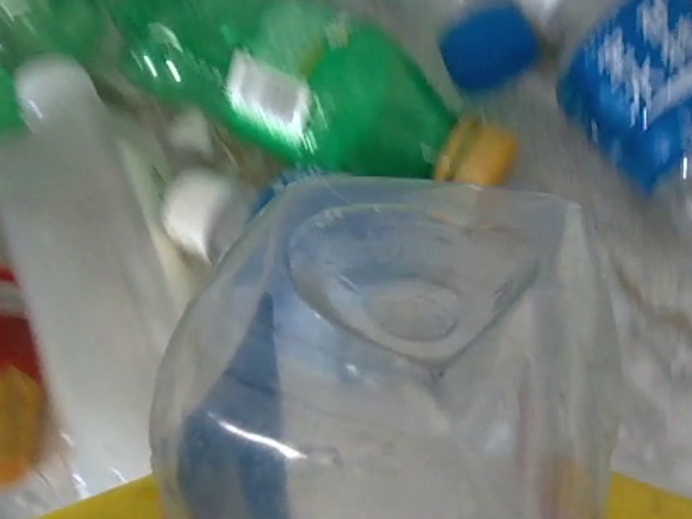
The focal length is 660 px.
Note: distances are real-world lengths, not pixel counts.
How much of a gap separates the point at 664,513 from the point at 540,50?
192mm

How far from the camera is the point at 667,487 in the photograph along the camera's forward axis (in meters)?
0.223

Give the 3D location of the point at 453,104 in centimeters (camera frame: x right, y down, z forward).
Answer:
(4.2, -6.0, 25.5)

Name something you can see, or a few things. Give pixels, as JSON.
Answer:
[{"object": "crushed clear bottle", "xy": [385, 392]}]

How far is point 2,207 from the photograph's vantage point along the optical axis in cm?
25.4

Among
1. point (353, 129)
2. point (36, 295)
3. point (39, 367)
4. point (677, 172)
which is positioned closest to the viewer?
point (677, 172)

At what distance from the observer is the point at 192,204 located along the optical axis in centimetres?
24.0

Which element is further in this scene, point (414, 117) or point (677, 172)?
point (414, 117)

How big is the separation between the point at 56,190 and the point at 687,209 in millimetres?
215

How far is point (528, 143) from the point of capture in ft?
0.830

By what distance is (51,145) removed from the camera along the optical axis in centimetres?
24.8

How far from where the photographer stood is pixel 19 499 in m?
0.294

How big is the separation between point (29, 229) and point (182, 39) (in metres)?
0.090

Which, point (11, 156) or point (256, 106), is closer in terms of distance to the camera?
point (256, 106)

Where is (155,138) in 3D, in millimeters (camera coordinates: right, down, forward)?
(-86, -55, 302)

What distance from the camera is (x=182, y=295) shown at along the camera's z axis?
9.57 inches

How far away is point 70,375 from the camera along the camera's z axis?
0.779 ft

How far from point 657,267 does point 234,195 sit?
154 mm
